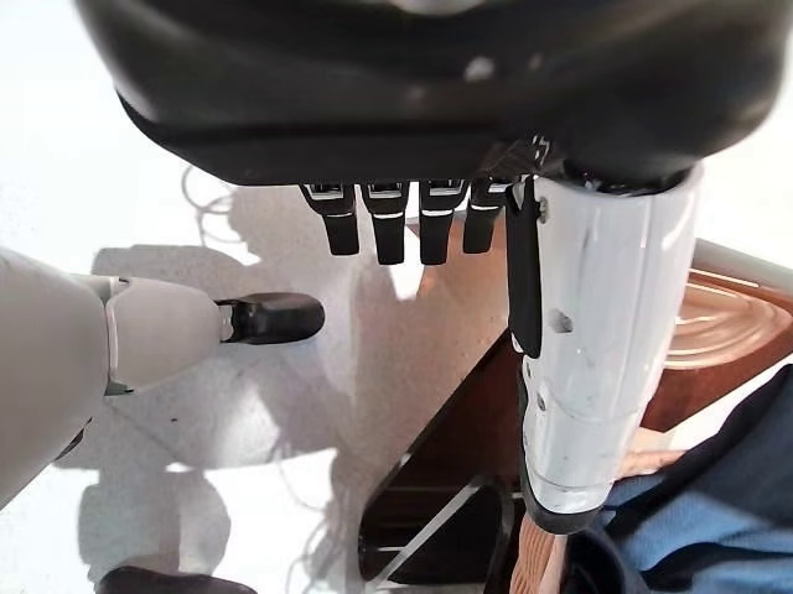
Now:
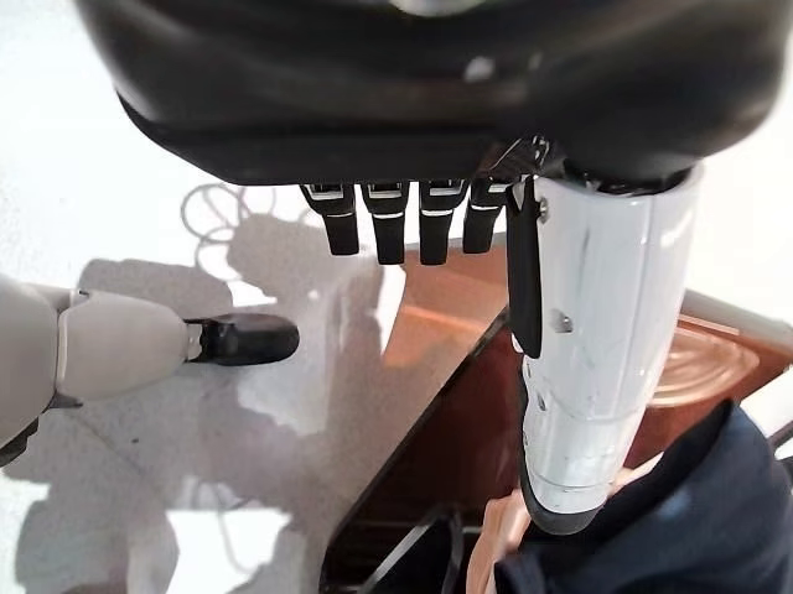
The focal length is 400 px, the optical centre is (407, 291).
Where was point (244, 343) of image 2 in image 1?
[273, 322]
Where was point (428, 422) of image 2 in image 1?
[467, 393]
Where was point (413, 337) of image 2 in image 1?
[435, 311]
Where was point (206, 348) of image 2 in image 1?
[237, 328]
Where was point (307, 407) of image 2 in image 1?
[336, 382]
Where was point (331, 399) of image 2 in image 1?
[359, 373]
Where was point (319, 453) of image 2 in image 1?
[350, 425]
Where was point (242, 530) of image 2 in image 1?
[284, 498]
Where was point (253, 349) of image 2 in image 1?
[281, 328]
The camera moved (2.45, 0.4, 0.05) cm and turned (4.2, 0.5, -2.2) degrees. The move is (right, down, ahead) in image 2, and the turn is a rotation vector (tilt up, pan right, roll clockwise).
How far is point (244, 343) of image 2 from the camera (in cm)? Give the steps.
Same point in image 1: (273, 322)
Lens distortion: small
With the camera's turn undone = (273, 322) rotated by (-4.2, -0.5, 2.2) degrees = (266, 347)
Parallax in x = 266 − 244 = 22 px
Pixels from centre = 266 − 407 = -141 px
Depth = (focal length × move right − pixels from centre × move ahead) ÷ parallax = (400 × 2.45 − (-141) × 0.05) ÷ 22 = (980 − (-7.05)) ÷ 22 = 987.05 ÷ 22 = 44.9 cm
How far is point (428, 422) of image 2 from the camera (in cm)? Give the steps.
Same point in image 1: (467, 393)
Lens distortion: small
With the camera's turn undone = (467, 393) rotated by (-4.2, -0.5, 2.2) degrees = (460, 427)
Parallax in x = 460 − 428 = 32 px
Pixels from centre = 460 − 407 = 53 px
Depth = (focal length × move right − pixels from centre × move ahead) ÷ parallax = (400 × 2.45 − 53 × 0.05) ÷ 32 = (980 − 2.65) ÷ 32 = 977.35 ÷ 32 = 30.5 cm
